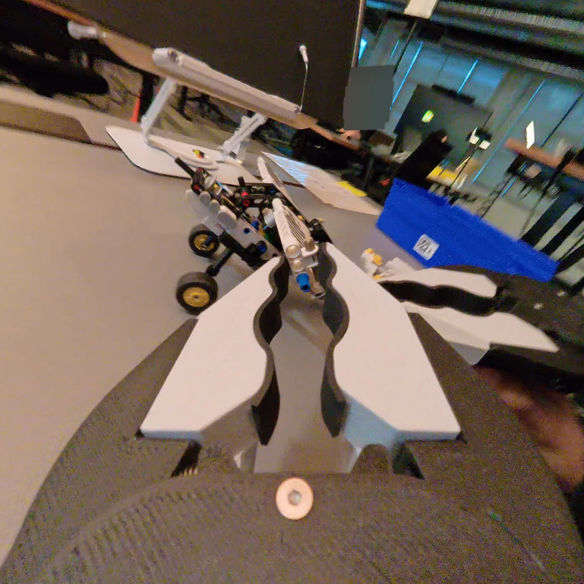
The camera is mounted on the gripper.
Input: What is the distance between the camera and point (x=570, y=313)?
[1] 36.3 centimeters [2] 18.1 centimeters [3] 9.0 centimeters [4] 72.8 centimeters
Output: 2
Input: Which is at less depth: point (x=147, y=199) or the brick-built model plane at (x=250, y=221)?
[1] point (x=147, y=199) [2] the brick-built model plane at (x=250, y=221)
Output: 2
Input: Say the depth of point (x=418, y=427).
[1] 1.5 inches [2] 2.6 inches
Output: 2
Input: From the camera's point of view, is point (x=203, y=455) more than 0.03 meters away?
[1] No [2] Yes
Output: 2
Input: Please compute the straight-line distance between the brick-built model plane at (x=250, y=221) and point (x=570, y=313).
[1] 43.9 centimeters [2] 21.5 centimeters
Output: 2
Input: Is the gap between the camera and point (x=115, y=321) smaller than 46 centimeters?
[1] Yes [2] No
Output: 1
